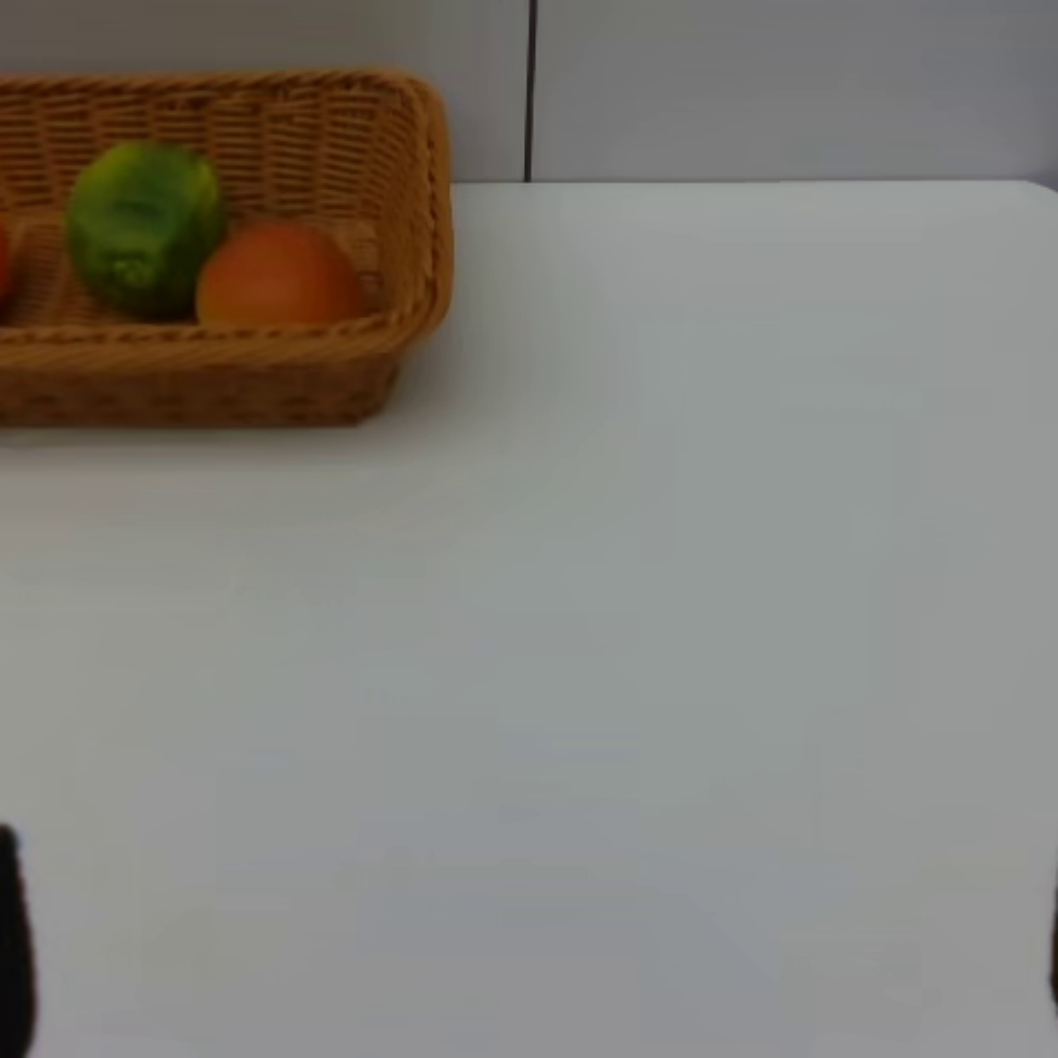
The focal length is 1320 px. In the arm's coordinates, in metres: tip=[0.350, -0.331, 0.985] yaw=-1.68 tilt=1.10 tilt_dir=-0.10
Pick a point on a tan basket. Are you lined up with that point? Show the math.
Tan basket: at (102, 380)
Spot straight below the gripper: below the picture
Error right in the picture ~ -0.159 m
Error up in the picture ~ 0.328 m
Picture right, in the arm's axes = (cos(yaw), sin(yaw)) = (cos(-1.68), sin(-1.68)) = (-0.109, -0.994)
Picture up, in the arm's axes = (-sin(yaw), cos(yaw)) = (0.994, -0.109)
Move = error right * picture right + error up * picture up = -0.159 * (-0.109, -0.994) + 0.328 * (0.994, -0.109) = (0.343, 0.122) m
New position = tip + move = (0.350, -0.331) + (0.343, 0.122) = (0.693, -0.209) m
Distance to move = sqrt(0.343**2 + 0.122**2) = 0.364 m
Lined up (within 0.02 m)? 0.364 >= 0.02, so no
